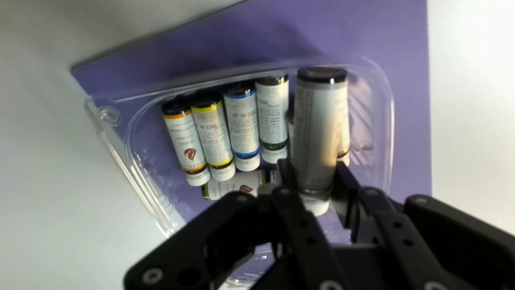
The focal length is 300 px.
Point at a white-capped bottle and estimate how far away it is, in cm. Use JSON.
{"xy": [316, 133], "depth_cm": 14.8}
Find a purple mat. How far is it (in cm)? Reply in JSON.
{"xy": [410, 104], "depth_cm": 24.0}
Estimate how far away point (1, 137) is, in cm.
27.4
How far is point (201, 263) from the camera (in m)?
0.087
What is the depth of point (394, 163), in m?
0.277
